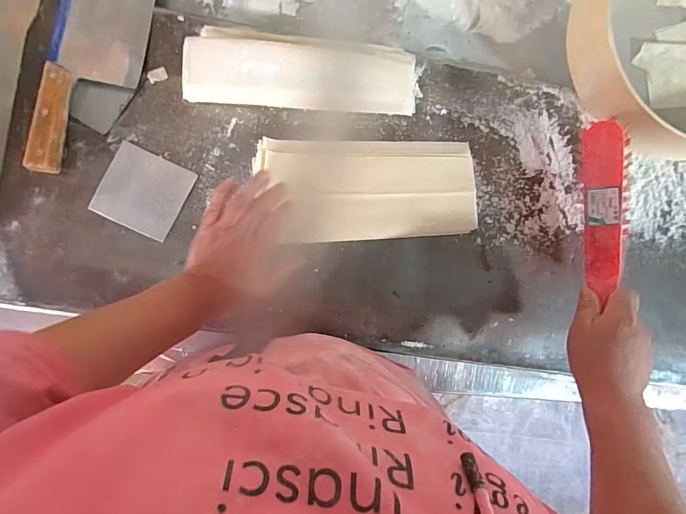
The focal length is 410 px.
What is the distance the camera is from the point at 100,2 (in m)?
0.46

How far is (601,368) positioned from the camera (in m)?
0.40

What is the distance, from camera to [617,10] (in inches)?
20.59

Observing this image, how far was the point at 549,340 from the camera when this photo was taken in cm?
53.6

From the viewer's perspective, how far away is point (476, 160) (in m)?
0.52

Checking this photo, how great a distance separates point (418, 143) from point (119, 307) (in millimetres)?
367

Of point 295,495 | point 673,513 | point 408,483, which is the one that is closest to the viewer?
point 295,495

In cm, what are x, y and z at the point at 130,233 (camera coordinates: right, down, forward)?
(-23.7, -2.6, 45.6)

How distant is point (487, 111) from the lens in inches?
20.40

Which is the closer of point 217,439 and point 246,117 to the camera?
point 217,439

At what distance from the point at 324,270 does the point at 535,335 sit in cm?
28.6

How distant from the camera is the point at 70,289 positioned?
0.44 meters

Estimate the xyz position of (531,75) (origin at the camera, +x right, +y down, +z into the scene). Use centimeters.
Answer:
(24.8, -23.9, 54.7)

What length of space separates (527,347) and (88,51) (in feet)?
2.05

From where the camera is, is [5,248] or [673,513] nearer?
[673,513]

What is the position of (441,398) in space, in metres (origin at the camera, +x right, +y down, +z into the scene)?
(0.336, 0.484, 1.413)

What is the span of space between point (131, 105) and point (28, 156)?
11.6cm

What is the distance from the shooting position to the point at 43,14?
457mm

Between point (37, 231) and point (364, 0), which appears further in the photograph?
point (364, 0)

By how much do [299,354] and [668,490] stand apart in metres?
0.32

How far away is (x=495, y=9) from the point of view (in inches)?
21.20

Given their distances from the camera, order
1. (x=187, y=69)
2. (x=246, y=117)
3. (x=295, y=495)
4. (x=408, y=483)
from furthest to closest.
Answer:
(x=246, y=117), (x=187, y=69), (x=408, y=483), (x=295, y=495)

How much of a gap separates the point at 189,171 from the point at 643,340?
50.4cm
